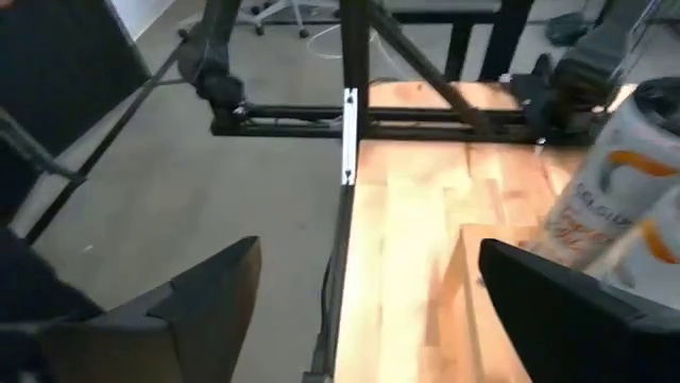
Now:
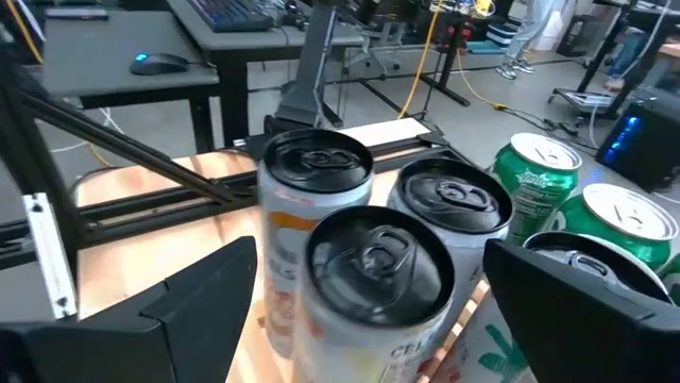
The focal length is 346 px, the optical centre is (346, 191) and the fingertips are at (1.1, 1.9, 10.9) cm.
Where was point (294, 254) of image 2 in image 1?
[621, 194]
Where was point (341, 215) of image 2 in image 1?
out of view
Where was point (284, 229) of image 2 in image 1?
[625, 169]
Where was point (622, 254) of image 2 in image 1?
out of view
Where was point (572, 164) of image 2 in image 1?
out of view
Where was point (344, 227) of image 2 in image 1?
out of view
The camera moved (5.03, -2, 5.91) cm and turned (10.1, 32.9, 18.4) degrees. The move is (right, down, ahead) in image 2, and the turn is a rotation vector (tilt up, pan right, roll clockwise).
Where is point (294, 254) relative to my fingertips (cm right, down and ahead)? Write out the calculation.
Same point in image 1: (621, 194)
Lens distortion: small
Without the rotation = (621, 194) rotated by (-10.1, -32.9, -18.4) degrees = (381, 208)
Disparity in x = 381 - 294 = 87 px
Pixels from centre = 381 - 346 = 35 px
Depth = (focal length * move right - pixels from centre * move ahead) / disparity = (346 * 5.03 - 35 * 5.91) / 87 = (1740.38 - 206.85) / 87 = 1533.53 / 87 = 17.6 cm
Right of the camera = (x - centre x) * depth / focal length = (294 - 346) * 17.6 / 346 = -2.6 cm
Down from the camera = (y - centre y) * depth / focal length = (254 - 191) * 17.6 / 346 = 3.2 cm
Offset = (right, down, depth) - fingertips = (-2.6, 3.2, 17.6) - (1.1, 1.9, 10.9) = (-3.7, 1.3, 6.7) cm
Between the fingers? no
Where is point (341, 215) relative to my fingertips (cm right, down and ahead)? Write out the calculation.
Same point in image 1: out of view, so can't triangulate
Depth by eye: about 13.2 cm
Right of the camera = (x - centre x) * depth / focal length = (341 - 346) * 13.2 / 346 = -0.2 cm
Down from the camera = (y - centre y) * depth / focal length = (215 - 191) * 13.2 / 346 = 0.9 cm
Offset = (right, down, depth) - fingertips = (-0.2, 0.9, 13.2) - (1.1, 1.9, 10.9) = (-1.3, -1.0, 2.3) cm
Between the fingers? no
